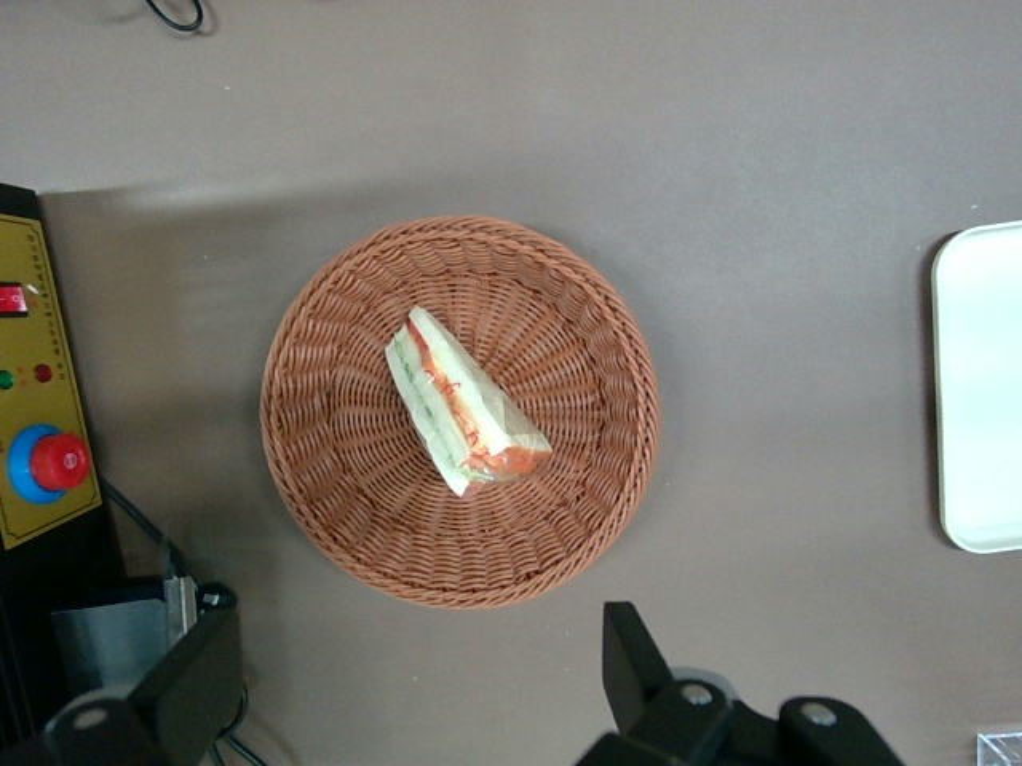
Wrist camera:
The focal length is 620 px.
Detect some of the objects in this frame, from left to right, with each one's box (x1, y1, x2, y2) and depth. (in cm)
- yellow control box: [0, 214, 102, 549]; 44.3 cm
- brown wicker basket: [260, 217, 660, 608]; 50.5 cm
- wrapped sandwich: [386, 306, 551, 496]; 38.7 cm
- white tray: [933, 222, 1022, 554]; 48.2 cm

